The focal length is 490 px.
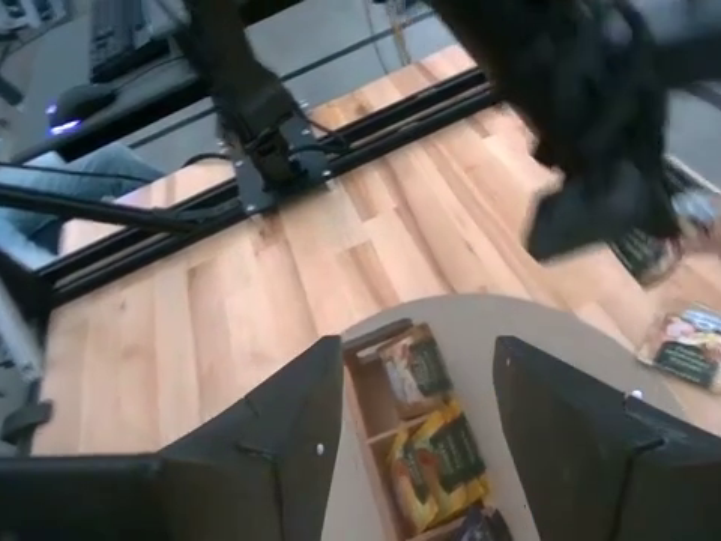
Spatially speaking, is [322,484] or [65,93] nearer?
[322,484]

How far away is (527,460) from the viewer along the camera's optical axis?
8.8 centimetres

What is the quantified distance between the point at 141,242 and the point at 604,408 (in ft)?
2.260

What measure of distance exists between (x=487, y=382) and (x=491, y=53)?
280mm

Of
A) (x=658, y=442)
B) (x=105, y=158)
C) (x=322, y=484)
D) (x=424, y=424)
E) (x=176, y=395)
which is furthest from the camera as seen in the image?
(x=105, y=158)

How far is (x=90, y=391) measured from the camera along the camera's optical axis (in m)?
0.555

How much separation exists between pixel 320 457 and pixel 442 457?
0.288m

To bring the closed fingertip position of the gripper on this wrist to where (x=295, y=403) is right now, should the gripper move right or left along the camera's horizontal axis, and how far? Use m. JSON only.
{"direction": "left", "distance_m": 0.024}

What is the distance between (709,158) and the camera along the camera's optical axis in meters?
1.518

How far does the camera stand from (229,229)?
65.7cm

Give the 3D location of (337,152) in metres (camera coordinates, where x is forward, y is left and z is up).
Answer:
(0.663, 0.031, 0.160)

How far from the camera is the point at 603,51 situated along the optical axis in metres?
0.225

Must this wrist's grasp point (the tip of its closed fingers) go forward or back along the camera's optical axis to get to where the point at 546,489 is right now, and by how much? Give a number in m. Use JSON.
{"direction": "back", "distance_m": 0.028}

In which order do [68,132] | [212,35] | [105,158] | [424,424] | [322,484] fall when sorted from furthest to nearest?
[105,158], [68,132], [212,35], [424,424], [322,484]

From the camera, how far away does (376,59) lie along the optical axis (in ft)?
7.765

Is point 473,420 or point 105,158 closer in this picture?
point 473,420

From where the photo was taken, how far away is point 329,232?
0.596 meters

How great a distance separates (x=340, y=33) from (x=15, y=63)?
213.4 cm

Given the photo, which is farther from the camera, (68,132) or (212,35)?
(68,132)

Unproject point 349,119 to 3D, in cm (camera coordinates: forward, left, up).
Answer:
(72.9, 1.6, 22.6)

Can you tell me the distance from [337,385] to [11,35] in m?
4.068

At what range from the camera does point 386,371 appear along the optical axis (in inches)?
15.54

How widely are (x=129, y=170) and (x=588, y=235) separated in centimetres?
83.7

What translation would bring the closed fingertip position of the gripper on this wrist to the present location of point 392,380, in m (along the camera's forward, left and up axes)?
(0.280, -0.012, -0.069)

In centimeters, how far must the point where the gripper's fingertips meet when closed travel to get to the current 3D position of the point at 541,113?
18.6

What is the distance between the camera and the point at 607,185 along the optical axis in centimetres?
21.9

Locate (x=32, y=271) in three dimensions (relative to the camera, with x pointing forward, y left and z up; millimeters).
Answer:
(644, 427, -1)
